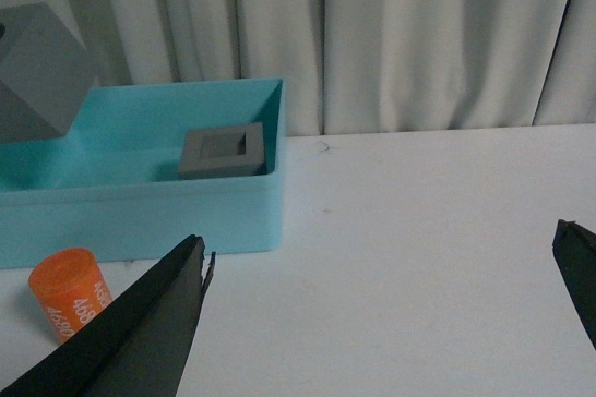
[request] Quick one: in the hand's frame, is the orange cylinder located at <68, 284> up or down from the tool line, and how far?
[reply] 18.5 centimetres down
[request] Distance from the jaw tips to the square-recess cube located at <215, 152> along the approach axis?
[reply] about 33.8 centimetres
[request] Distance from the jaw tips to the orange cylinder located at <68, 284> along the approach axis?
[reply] about 15.0 centimetres
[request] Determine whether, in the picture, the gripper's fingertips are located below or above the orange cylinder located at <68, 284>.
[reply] above
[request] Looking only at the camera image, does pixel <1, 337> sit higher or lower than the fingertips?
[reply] lower
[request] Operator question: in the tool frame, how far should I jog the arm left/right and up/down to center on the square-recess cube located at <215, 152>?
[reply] 13.3 centimetres to the left / 18.3 centimetres down
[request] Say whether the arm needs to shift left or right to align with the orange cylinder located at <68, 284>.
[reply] left
